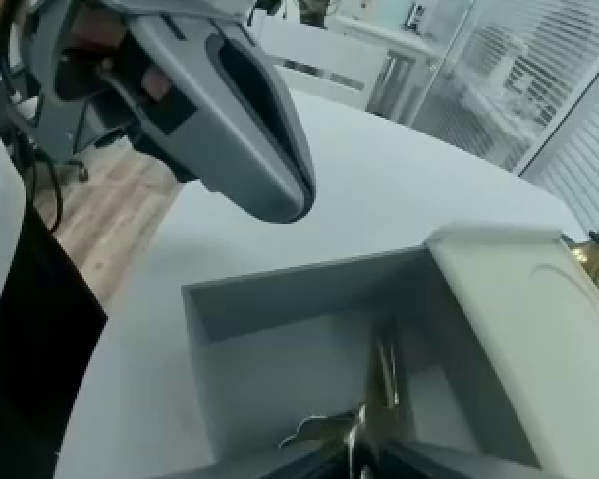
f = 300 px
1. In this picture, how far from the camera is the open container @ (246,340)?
16.9 cm
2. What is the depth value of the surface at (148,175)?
159.1 cm
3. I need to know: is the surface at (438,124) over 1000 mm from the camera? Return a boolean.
True
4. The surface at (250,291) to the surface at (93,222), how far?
155.0 cm
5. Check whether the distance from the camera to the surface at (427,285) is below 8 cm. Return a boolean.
False
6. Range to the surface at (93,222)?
134.4 cm
